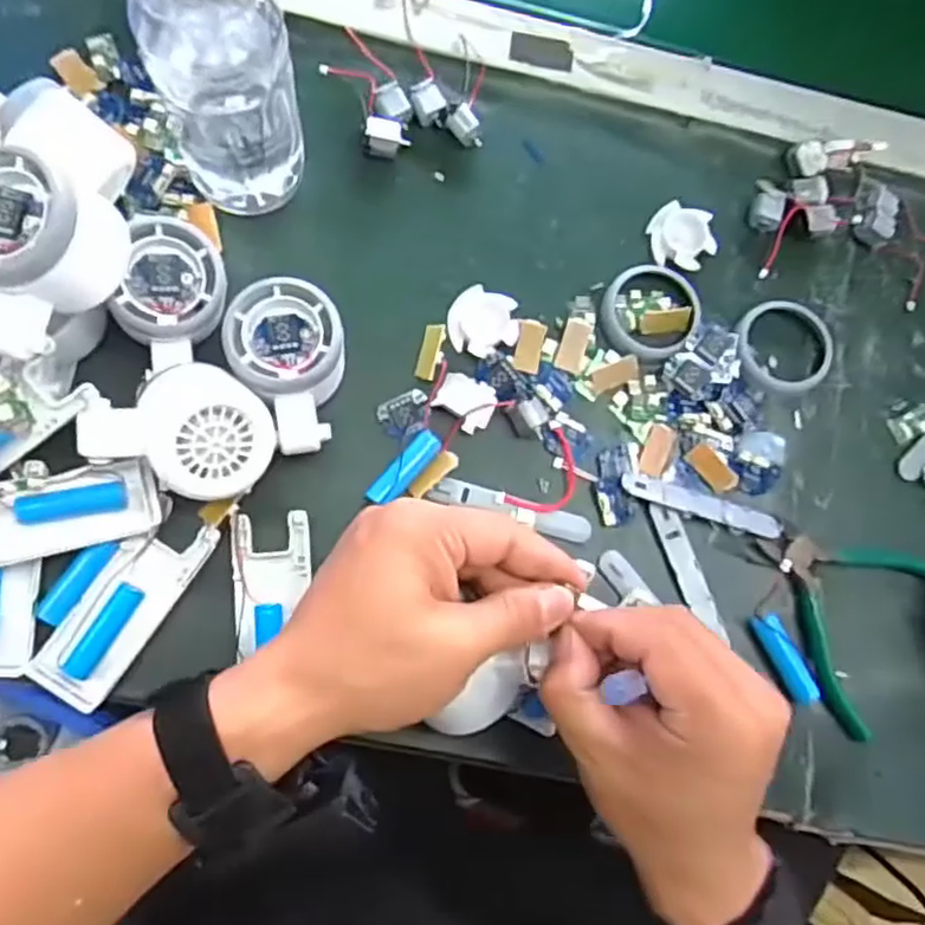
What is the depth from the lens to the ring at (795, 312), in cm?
45.9
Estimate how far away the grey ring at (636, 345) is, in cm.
45.5
